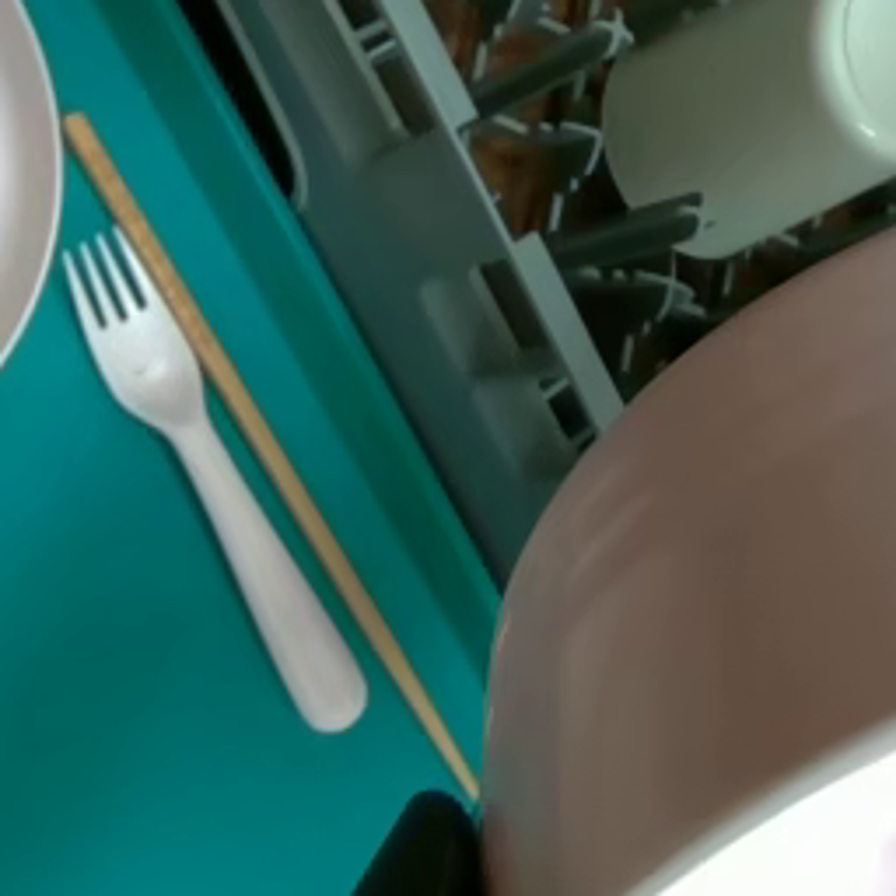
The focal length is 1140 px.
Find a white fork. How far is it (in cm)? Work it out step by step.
Location: (138, 341)
Opposite edges: (85, 247), (341, 729)
Apparent span = √((341 − 85)² + (729 − 247)²) = 546 px
Real span ≈ 15.9 cm
Depth = focal length × real span ÷ apparent span = 1140 × 15.9 ÷ 546 = 33.2 cm
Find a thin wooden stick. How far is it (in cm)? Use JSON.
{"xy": [82, 138], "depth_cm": 30.9}
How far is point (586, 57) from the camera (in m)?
0.295
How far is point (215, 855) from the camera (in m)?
0.334
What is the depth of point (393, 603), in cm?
36.0
